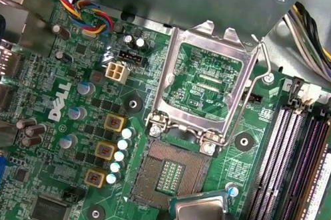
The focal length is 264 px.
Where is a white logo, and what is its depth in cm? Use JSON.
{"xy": [60, 103], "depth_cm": 17.2}
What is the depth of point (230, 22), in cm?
14.0
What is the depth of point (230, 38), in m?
0.140
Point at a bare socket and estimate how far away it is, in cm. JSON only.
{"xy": [163, 177], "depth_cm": 16.9}
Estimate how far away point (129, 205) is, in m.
0.171
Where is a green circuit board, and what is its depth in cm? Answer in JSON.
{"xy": [240, 144], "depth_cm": 17.0}
